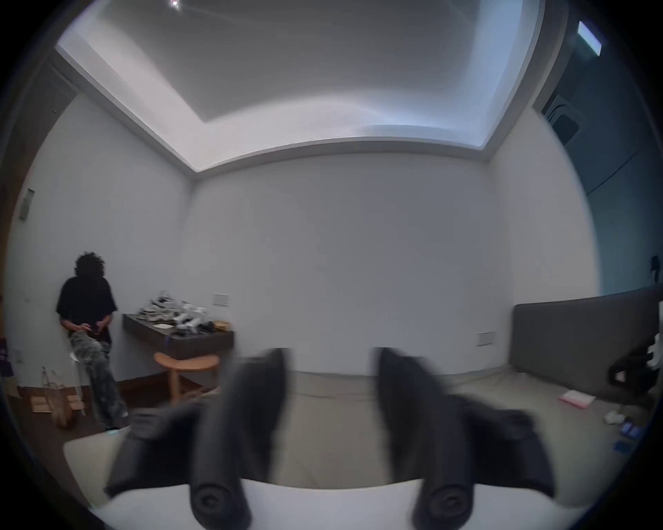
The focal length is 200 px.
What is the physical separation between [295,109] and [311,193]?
851mm

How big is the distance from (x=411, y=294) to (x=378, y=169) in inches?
43.28

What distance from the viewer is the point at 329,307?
54.97 inches

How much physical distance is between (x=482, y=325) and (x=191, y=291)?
2.616 metres

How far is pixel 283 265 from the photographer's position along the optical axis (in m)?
1.522

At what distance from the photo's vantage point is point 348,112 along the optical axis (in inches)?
57.24

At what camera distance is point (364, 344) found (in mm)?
1303

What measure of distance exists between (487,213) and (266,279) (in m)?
1.979

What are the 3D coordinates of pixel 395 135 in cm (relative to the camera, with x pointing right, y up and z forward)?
(58.9, 121.5, 150.4)

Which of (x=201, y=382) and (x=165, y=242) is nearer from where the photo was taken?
(x=201, y=382)

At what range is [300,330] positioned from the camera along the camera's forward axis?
4.578 feet

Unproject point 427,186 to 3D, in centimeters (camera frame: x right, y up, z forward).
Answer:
(82.3, 68.7, 147.1)

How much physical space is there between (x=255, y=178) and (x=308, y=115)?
0.822 metres

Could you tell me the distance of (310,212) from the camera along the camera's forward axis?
5.190ft

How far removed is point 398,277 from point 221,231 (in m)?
1.656

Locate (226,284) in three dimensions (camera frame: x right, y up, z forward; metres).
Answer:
(-0.938, -0.168, 1.576)

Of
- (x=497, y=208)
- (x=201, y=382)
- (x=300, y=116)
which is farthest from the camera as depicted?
(x=300, y=116)

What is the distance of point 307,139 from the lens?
1.666 meters

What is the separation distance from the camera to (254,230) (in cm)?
164.0

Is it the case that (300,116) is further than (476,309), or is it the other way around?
(300,116)

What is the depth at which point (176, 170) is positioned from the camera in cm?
160.1

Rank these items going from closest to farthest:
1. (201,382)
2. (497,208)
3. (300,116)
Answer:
(201,382)
(497,208)
(300,116)
